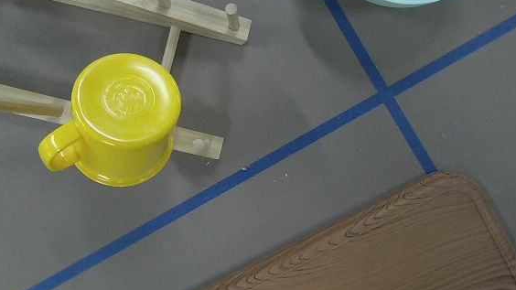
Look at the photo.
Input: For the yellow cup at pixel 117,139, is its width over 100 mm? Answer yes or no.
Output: no
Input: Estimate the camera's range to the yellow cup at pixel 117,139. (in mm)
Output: 249 mm
